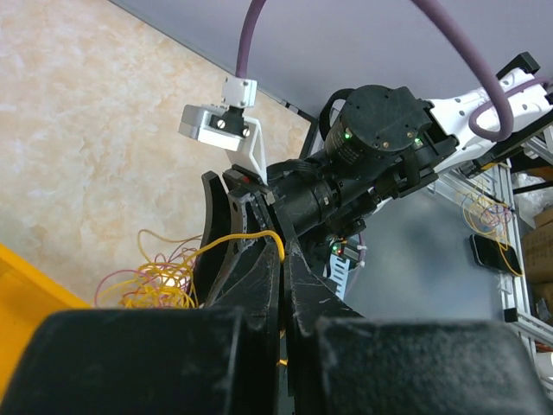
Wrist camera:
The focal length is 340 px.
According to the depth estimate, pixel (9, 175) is 0.418 meters from the camera.
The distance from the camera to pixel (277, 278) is 0.103 meters.
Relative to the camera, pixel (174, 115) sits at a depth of 0.567 meters.
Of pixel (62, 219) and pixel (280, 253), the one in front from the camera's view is pixel (280, 253).
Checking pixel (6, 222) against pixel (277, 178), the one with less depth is pixel (277, 178).
